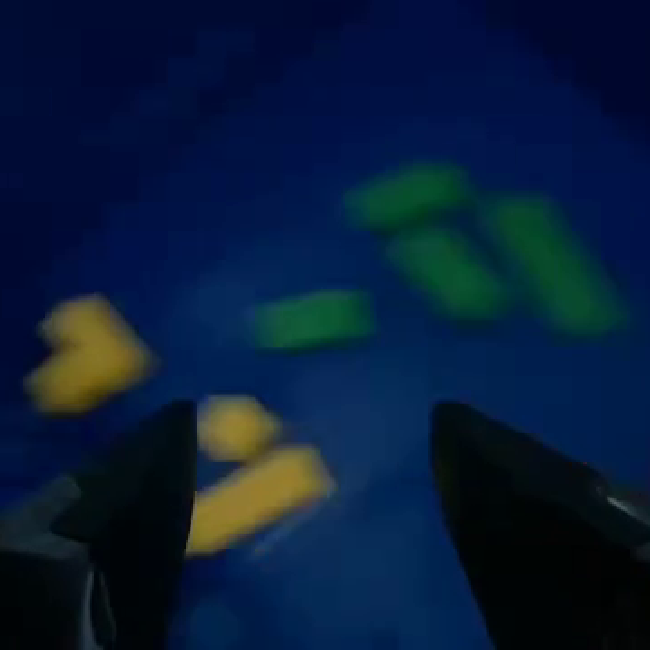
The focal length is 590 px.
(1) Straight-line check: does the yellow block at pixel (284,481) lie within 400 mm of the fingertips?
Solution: Yes
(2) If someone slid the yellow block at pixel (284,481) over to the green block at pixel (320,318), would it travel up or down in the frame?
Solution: Up
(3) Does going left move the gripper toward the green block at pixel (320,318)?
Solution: No
